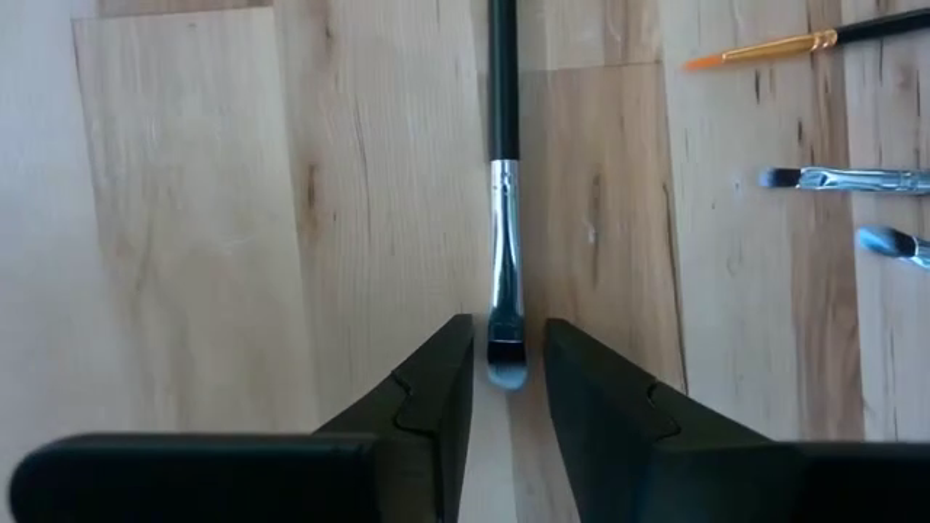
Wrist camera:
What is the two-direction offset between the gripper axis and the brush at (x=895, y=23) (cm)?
right: 8.5 centimeters, up: 7.0 centimeters
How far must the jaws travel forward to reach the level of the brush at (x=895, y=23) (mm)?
20 millimeters
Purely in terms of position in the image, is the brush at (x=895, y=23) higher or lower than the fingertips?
higher
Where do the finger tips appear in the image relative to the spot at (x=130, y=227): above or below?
below
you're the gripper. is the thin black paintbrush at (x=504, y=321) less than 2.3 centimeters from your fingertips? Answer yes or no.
yes
